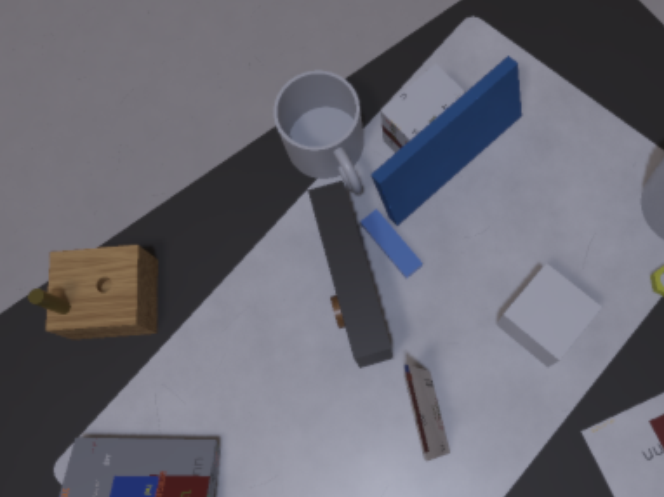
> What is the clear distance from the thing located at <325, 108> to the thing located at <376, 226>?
24 mm
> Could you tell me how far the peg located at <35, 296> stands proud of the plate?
53 mm
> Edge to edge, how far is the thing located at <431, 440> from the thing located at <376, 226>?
86 mm
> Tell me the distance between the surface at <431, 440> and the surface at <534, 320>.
131 mm
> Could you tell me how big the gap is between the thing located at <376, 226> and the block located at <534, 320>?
85 mm
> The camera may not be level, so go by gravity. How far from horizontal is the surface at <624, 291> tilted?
0°
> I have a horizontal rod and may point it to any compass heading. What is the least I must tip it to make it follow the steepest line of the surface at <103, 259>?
0°
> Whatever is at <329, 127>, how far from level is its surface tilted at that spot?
0°
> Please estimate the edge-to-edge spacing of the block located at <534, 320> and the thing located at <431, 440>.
73 mm
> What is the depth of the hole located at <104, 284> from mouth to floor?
12 mm
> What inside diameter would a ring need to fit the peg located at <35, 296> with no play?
13 mm
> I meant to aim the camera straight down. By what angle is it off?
15°
